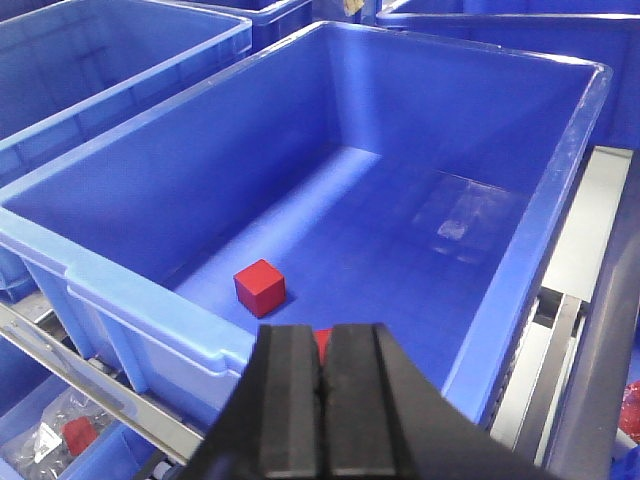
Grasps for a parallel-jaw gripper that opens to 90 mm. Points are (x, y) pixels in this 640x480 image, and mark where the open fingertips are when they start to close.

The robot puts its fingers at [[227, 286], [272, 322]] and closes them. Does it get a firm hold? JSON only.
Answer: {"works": true}

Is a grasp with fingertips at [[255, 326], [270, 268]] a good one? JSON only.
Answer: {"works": true}

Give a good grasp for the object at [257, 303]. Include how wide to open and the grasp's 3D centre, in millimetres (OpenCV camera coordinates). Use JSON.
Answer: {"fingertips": [[221, 312], [295, 276]], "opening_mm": 83, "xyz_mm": [-59, 69, 494]}

